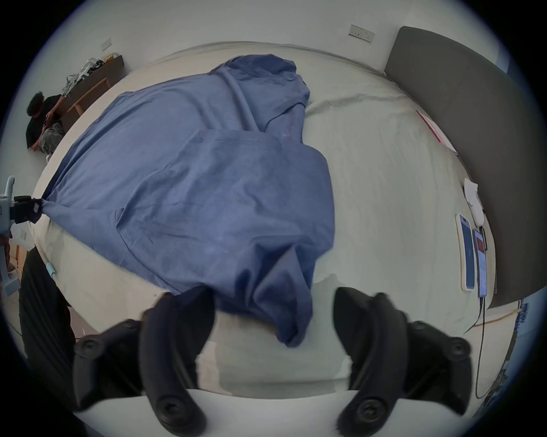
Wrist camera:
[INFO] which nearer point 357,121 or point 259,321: Point 259,321
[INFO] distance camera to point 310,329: 0.12 m
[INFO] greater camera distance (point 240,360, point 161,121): Point 161,121
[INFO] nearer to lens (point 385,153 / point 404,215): Point 404,215
